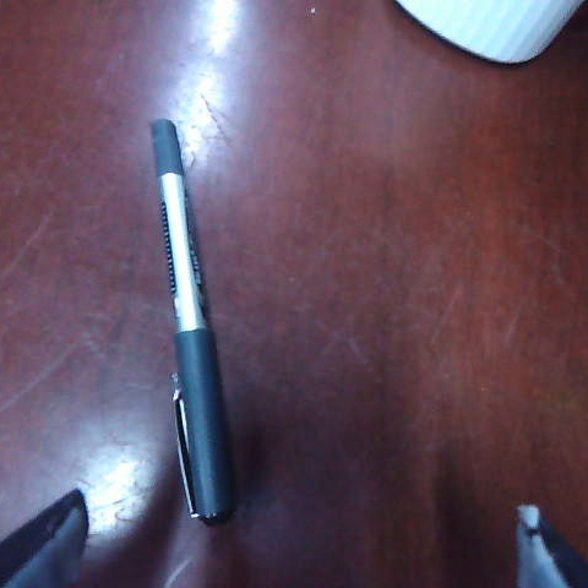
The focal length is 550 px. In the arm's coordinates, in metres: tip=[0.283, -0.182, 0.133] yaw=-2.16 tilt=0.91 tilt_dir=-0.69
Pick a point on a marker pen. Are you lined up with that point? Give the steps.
Marker pen: at (190, 331)
Spot straight below the gripper: (286, 522)
Gap right in the image ≈ -0.036 m
Gap up in the image ≈ 0.057 m
Image right, in the arm's axes = (cos(yaw), sin(yaw)) = (cos(-2.16), sin(-2.16)) = (-0.556, -0.831)
Image up, in the arm's axes = (-sin(yaw), cos(yaw)) = (0.831, -0.556)
Move = gap right × image right + gap up × image up = -0.036 × (-0.556, -0.831) + 0.057 × (0.831, -0.556) = (0.067, -0.002) m
Target = tip + move = (0.283, -0.182) + (0.067, -0.002) = (0.350, -0.184) m
Length of the move = √(0.067² + (-0.002)²) = 0.067 m
Lined up (within 0.02 m)? 0.067 ≥ 0.02, so no
